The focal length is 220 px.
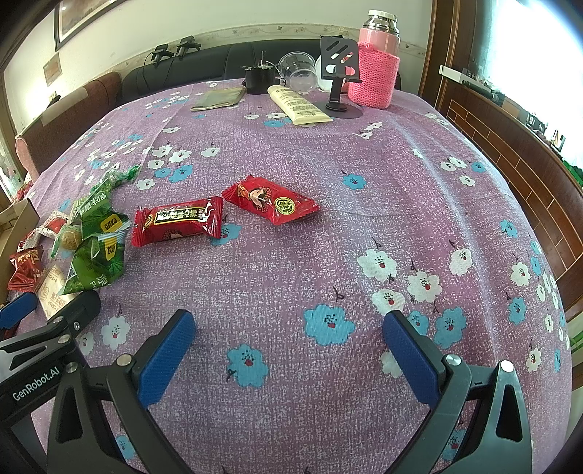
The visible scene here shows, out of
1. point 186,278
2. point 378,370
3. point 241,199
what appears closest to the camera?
point 378,370

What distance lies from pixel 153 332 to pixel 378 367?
12.3 centimetres

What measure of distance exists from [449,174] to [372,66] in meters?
0.20

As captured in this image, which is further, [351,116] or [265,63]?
[265,63]

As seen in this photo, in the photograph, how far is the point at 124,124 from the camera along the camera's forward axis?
1.051 ft

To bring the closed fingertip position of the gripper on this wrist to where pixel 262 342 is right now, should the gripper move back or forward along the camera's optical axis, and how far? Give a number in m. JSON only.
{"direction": "back", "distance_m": 0.025}

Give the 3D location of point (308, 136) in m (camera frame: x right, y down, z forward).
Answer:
(0.021, -0.119, 0.221)

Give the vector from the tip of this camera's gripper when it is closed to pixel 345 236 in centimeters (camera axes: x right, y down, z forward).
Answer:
(3.5, -4.3, 1.3)

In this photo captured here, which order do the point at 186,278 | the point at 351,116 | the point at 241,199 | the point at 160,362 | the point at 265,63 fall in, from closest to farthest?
the point at 160,362 < the point at 186,278 < the point at 241,199 < the point at 351,116 < the point at 265,63

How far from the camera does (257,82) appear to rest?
0.33 meters

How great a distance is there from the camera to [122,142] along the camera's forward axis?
0.26 metres

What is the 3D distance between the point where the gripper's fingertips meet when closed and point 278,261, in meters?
0.03

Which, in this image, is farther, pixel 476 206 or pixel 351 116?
pixel 351 116

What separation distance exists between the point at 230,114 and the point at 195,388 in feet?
1.07

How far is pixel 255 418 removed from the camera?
8.1 centimetres

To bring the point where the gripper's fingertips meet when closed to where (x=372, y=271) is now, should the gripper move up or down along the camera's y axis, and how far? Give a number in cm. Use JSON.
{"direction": "up", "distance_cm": 2.2}

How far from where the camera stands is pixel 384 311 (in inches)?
4.42

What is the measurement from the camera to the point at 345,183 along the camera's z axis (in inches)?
6.93

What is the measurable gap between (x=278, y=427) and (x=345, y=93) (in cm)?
46.5

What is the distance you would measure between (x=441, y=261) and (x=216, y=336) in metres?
0.15

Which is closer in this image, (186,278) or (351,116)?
(186,278)

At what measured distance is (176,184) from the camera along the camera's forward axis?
181 millimetres

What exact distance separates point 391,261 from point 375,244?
0.02 m

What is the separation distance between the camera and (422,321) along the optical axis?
0.11 meters

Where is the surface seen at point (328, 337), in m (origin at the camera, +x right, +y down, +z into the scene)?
(0.020, 0.046, 0.106)

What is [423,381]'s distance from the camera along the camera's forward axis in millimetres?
61

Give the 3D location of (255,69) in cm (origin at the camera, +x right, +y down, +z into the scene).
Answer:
(-6.0, -31.7, 30.5)
